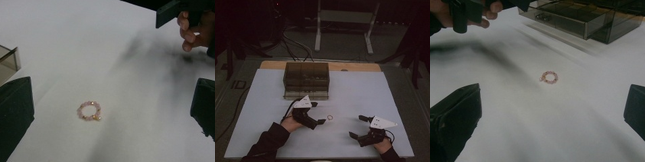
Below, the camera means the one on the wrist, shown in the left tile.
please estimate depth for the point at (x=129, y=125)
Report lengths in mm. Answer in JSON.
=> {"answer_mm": 200}
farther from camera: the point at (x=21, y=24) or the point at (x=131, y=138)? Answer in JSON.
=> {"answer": "point at (x=21, y=24)"}
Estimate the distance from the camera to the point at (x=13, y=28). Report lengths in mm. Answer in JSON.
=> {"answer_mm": 279}
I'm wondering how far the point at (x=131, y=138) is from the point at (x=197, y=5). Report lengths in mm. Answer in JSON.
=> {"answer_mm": 196}
